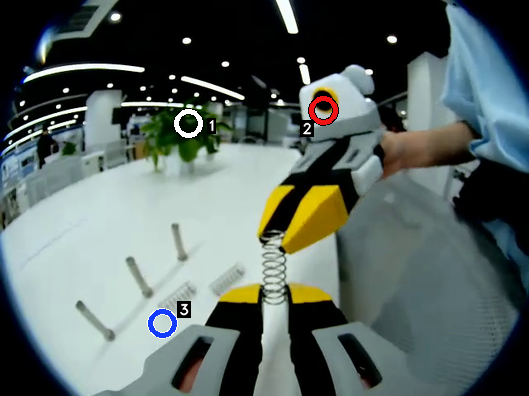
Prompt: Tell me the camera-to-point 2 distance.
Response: around 148 millimeters

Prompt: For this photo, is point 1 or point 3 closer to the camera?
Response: point 3

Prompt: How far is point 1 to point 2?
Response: around 520 millimeters

